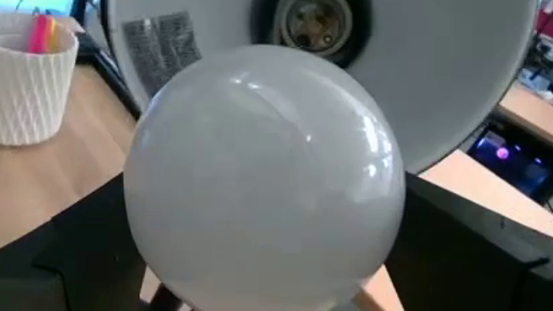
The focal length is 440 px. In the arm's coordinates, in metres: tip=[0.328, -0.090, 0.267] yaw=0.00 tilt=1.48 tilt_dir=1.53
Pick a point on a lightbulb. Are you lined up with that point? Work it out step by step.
Lightbulb: at (262, 187)
Where the gripper would land if it went straight down: below the picture
Error right in the picture ≈ -0.010 m
Error up in the picture ≈ -0.028 m, after correcting for the viewing angle (in raw pixels, the point is above the landing spot)
Picture right, in the arm's axes = (cos(yaw), sin(yaw)) = (cos(0.00), sin(0.00)) = (1.000, 0.000)
Picture up, in the arm's axes = (-sin(yaw), cos(yaw)) = (0.000, 1.000)
Move = error right * picture right + error up * picture up = -0.010 * (1.000, 0.000) + (-0.028) * (0.000, 1.000) = (-0.010, -0.028) m
Target = tip + move = (0.328, -0.090) + (-0.010, -0.028) = (0.318, -0.118) m
Length of the move = sqrt((-0.010)^2 + (-0.028)^2) = 0.030 m
Lined up (within 0.02 m)? 0.030 >= 0.02, so no
